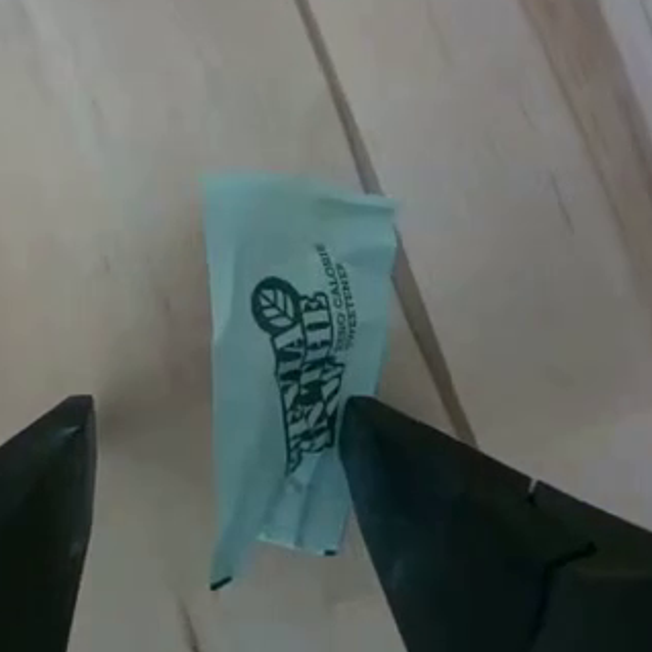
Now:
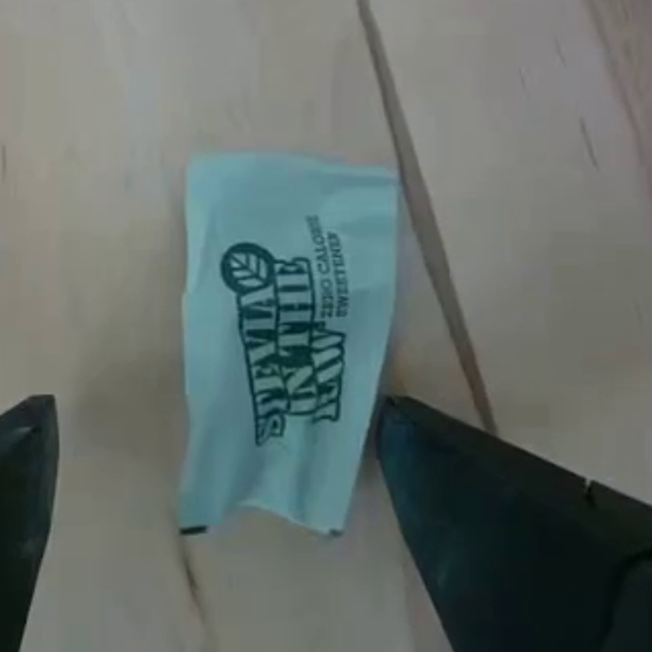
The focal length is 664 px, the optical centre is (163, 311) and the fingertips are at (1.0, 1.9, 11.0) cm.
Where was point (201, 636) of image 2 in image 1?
out of view
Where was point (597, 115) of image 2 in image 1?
[567, 167]
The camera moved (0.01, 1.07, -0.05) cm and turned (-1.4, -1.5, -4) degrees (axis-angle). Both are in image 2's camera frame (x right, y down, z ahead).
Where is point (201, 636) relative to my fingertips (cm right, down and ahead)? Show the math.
Match in image 1: out of view, so can't triangulate
Depth ≈ 11.3 cm
Right of the camera = (x - centre x) * depth / focal length = (201 - 163) * 11.3 / 664 = 0.6 cm
Down from the camera = (y - centre y) * depth / focal length = (636 - 311) * 11.3 / 664 = 5.5 cm
From the fingertips = (right, down, depth) - fingertips = (0.6, 5.5, 11.3) - (1.0, 1.9, 11.0) = (-0.4, 3.6, 0.3) cm
Would closing now pinch that exact spot? no
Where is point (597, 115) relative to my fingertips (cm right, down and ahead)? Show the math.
Match in image 1: (567, 167)
Lens distortion: small
With the camera's turn undone = (567, 167) rotated by (1.4, 1.5, 4) degrees = (603, 177)
Shift in y = 177 - 115 = 62 px
Pixels from centre = 177 - 311 = -134 px
Depth = (focal length * move down - pixels from centre * move ahead) / shift = (664 * 1.07 - (-134) * (-0.05)) / 62 = (710.48 - 6.7) / 62 = 703.78 / 62 = 11.4 cm
Right of the camera = (x - centre x) * depth / focal length = (597 - 163) * 11.4 / 664 = 7.5 cm
Down from the camera = (y - centre y) * depth / focal length = (115 - 311) * 11.4 / 664 = -3.4 cm
From the fingertips = (right, down, depth) - fingertips = (7.5, -3.4, 11.4) - (1.0, 1.9, 11.0) = (6.5, -5.3, 0.4) cm
Would closing now pinch that exact spot? no
